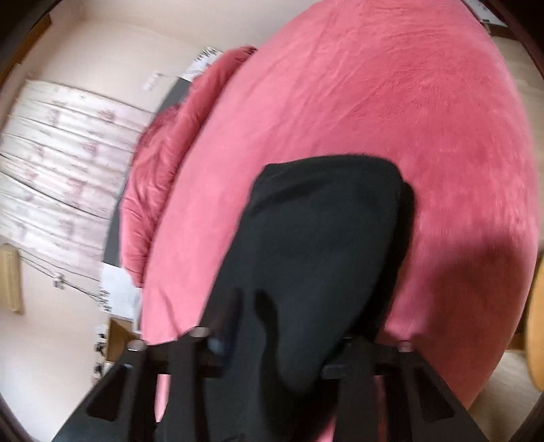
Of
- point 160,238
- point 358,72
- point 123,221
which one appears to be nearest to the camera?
point 358,72

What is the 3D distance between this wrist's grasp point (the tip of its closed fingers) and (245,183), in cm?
16.9

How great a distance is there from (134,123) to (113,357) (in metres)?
2.311

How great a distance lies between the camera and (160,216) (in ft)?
3.575

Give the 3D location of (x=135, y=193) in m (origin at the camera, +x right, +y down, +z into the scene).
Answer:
(-0.836, -0.268, 1.086)

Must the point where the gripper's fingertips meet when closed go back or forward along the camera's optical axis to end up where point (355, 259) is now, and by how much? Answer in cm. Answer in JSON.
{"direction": "back", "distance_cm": 3.9}

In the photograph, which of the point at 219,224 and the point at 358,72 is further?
the point at 219,224

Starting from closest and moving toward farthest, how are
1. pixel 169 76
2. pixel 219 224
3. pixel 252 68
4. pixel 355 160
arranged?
pixel 355 160 < pixel 219 224 < pixel 252 68 < pixel 169 76

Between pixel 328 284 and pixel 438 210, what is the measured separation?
0.221 ft

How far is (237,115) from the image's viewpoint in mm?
424

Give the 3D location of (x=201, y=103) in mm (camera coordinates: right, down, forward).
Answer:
(-395, -773, 980)

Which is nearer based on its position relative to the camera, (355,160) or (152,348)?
(152,348)

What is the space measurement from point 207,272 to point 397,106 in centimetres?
27.8

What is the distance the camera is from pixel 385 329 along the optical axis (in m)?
0.082

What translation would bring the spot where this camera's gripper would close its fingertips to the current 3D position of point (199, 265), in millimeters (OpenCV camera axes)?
(-109, 7, 174)

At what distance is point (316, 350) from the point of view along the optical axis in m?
0.079

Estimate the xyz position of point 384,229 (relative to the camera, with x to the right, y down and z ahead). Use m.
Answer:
(0.053, -0.003, 0.087)

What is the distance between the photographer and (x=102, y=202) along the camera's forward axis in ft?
4.878

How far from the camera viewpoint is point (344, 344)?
0.074 m

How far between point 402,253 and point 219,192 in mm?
290

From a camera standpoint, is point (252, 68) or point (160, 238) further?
point (160, 238)

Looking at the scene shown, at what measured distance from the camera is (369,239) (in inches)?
3.54

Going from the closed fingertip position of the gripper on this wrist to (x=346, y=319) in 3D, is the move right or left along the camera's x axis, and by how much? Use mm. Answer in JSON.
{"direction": "right", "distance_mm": 31}

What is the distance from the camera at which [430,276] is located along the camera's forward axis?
0.240 ft

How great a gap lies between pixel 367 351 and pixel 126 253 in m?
1.361

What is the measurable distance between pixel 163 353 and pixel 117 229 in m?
2.068

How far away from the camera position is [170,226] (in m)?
0.655
